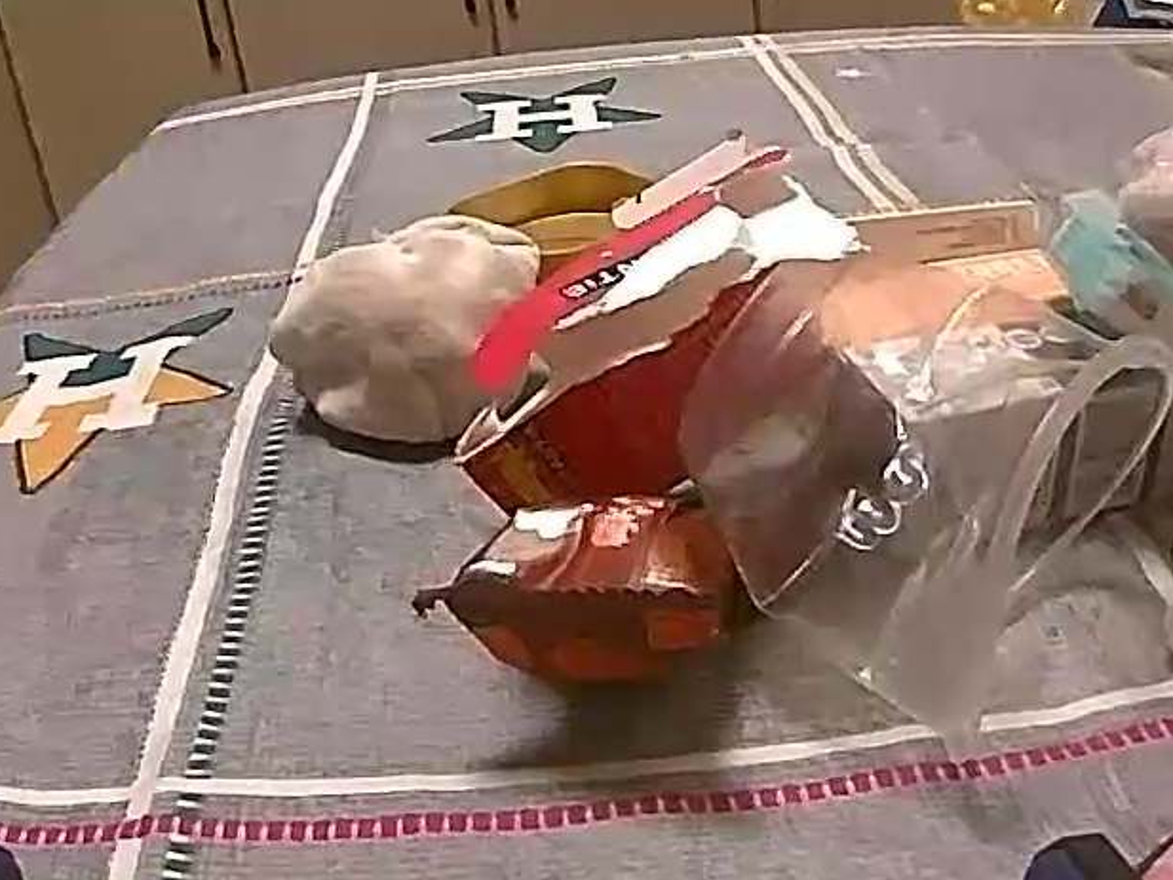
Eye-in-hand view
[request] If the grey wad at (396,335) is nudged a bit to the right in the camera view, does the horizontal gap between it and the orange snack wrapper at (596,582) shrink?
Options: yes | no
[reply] yes
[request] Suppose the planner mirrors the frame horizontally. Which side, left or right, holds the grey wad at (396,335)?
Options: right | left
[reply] right
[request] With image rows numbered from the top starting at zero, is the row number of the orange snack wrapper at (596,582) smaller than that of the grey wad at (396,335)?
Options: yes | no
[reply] no
